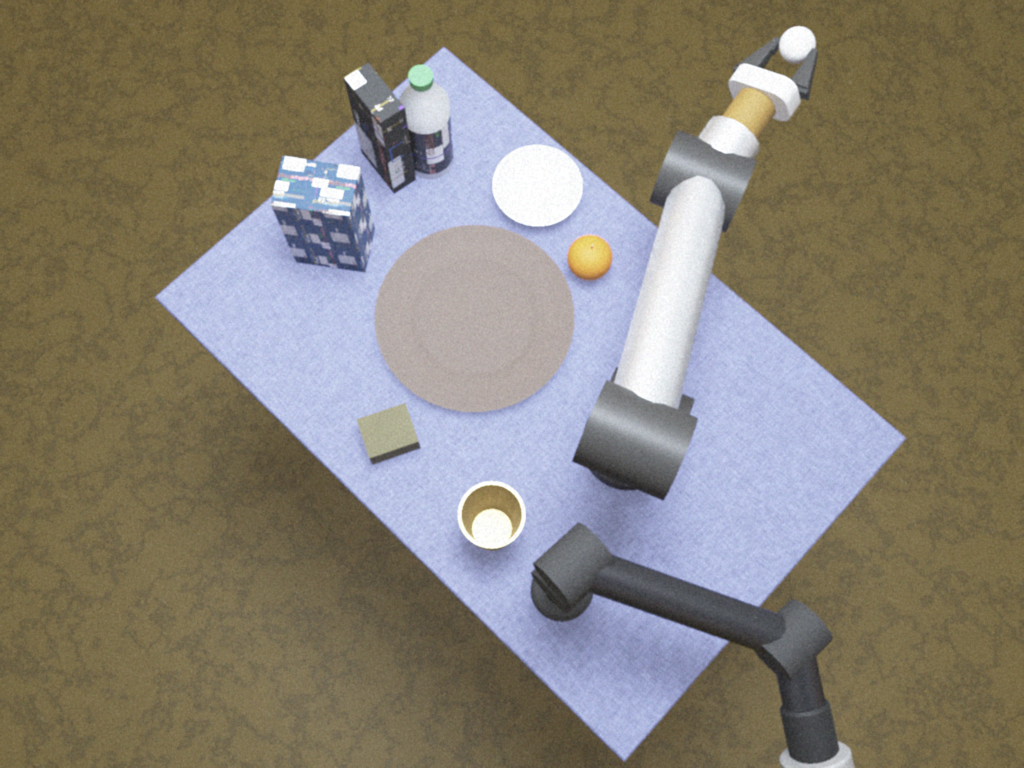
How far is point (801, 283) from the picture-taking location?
2.41 metres

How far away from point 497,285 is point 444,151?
19.5 centimetres

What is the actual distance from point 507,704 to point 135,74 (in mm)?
1723

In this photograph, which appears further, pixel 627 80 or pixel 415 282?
pixel 627 80

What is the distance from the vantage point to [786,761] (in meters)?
1.11

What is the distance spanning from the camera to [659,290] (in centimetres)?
112.1

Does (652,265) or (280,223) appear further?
(280,223)

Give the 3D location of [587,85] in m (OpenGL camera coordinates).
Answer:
(0.184, 0.728, -2.558)

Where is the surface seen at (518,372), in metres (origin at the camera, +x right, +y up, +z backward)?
(0.009, 0.015, -1.383)

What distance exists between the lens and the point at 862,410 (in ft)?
4.54

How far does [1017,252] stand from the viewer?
2439 millimetres

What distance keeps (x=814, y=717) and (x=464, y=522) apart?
17.51 inches

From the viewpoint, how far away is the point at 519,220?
1.43 meters

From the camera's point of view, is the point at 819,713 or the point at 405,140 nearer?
the point at 819,713

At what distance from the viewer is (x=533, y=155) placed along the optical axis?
1.47 meters

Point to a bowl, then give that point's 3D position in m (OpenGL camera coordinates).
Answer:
[537, 185], at (0.036, 0.279, -1.472)

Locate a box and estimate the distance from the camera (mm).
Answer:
(381, 127), 1302 mm

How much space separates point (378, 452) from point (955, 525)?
146.7 cm

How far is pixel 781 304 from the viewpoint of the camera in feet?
7.85
